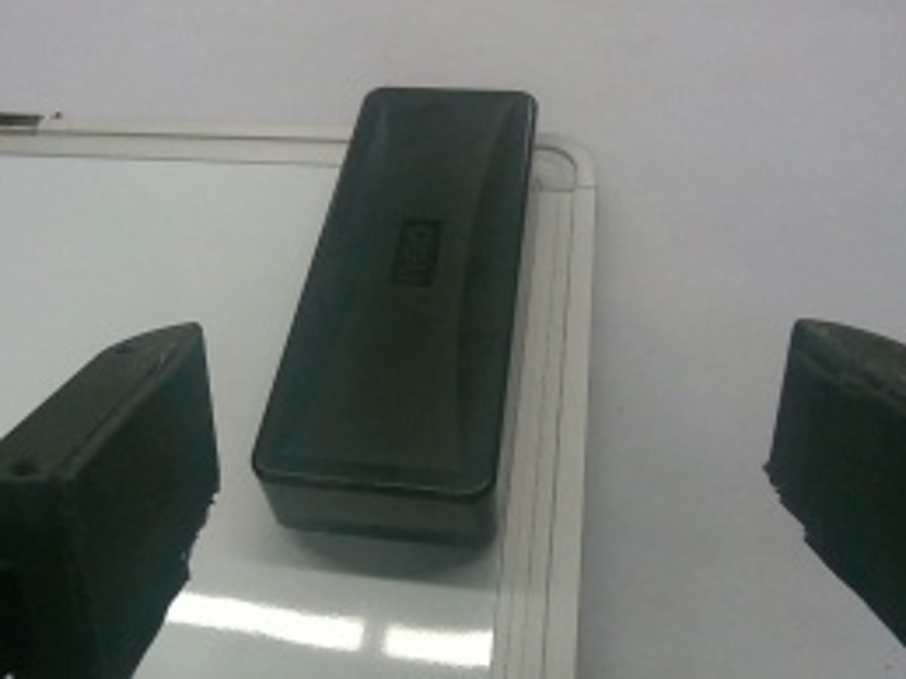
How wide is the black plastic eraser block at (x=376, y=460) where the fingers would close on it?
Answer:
5.0 cm
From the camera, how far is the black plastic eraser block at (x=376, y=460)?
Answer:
15.2 cm
